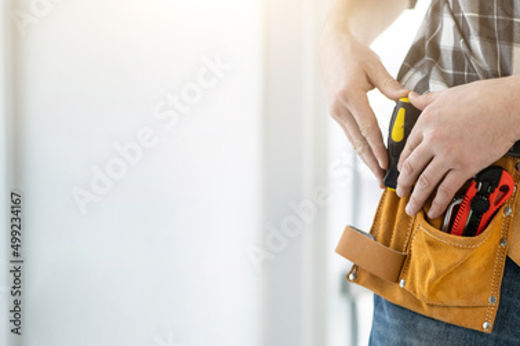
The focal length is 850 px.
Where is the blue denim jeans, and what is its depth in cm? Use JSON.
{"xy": [513, 316], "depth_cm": 96.9}
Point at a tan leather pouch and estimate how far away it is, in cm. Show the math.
Position in the image: (429, 265)
Edge pixels: (342, 237), (500, 287)
Size in the image = √((500 − 342)² + (287 − 237)²) = 166 px
True size ≈ 18.8 cm
Distance = focal length × true size / size in the image = 850 × 18.8 / 166 = 96.3 cm
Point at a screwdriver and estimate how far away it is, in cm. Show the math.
Position in the image: (399, 137)
Edge pixels: (388, 188), (407, 98)
Size in the image = √((407 − 388)² + (188 − 98)²) = 92 px
True size ≈ 10.7 cm
Distance = focal length × true size / size in the image = 850 × 10.7 / 92 = 98.9 cm
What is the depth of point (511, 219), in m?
0.972
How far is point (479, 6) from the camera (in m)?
1.006
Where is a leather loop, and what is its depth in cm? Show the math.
Position in the image: (370, 254)
Edge pixels: (341, 237), (399, 272)
Size in the image = √((399 − 341)² + (272 − 237)²) = 68 px
True size ≈ 8.1 cm
Distance = focal length × true size / size in the image = 850 × 8.1 / 68 = 101.2 cm
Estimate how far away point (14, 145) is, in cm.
136.1
